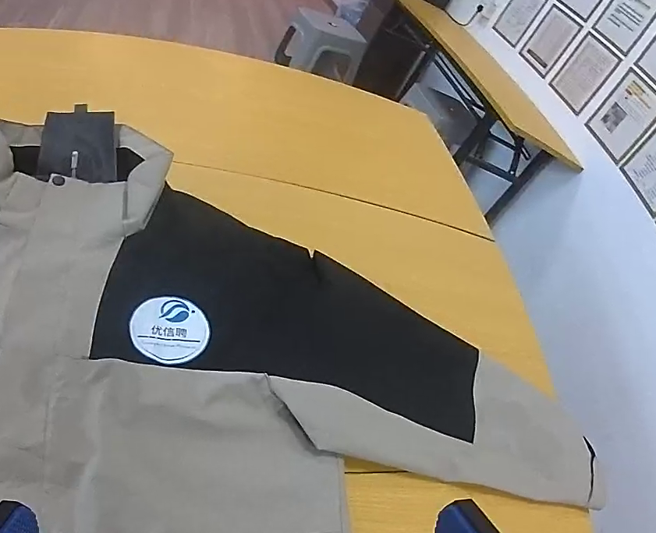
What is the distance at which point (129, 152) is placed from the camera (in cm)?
53.6

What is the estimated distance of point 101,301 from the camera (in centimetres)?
41.3

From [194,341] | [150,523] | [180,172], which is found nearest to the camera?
[150,523]

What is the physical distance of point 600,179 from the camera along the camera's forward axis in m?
1.568

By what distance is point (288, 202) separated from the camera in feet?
2.140

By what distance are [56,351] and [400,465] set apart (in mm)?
347

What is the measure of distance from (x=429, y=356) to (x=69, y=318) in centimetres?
40.2

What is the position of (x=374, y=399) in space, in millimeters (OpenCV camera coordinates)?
(51, 136, 490)

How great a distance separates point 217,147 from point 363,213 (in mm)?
229

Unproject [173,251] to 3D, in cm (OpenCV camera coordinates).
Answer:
(-15.9, -1.9, 48.7)

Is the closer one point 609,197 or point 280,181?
point 280,181

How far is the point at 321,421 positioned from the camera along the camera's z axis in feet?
1.437

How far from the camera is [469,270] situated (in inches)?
29.09

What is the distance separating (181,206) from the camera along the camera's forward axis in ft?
1.746

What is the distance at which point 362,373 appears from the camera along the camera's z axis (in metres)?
0.502

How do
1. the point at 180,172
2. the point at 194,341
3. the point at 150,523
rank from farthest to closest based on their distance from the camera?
the point at 180,172 > the point at 194,341 > the point at 150,523

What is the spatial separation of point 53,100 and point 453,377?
0.672 m

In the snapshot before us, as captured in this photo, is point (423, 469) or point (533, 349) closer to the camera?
point (423, 469)

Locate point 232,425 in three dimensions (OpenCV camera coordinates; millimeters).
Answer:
(-81, 137, 394)

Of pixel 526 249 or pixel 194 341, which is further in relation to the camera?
pixel 526 249

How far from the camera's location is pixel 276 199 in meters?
0.645

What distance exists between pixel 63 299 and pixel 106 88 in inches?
16.91

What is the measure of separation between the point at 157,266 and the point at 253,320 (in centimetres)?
11.3
